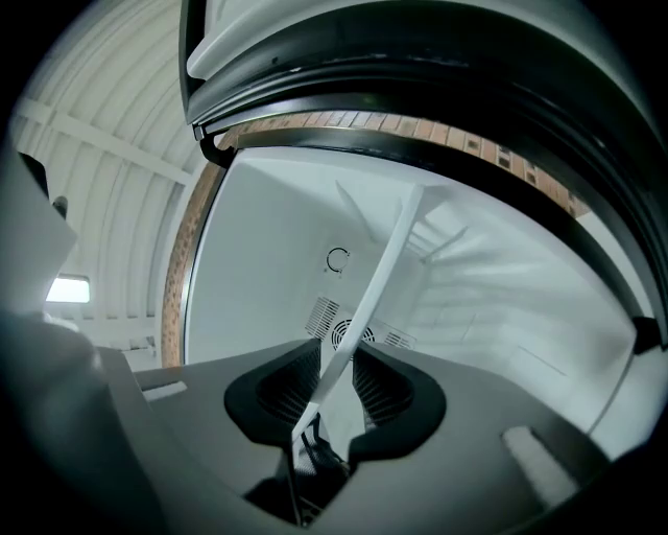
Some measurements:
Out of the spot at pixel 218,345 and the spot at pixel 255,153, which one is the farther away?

the spot at pixel 218,345

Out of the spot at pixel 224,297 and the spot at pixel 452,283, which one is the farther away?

the spot at pixel 452,283

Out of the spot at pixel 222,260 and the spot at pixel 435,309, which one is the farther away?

the spot at pixel 435,309

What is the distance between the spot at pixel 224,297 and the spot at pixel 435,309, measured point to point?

305 millimeters

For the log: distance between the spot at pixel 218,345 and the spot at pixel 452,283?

352 millimeters

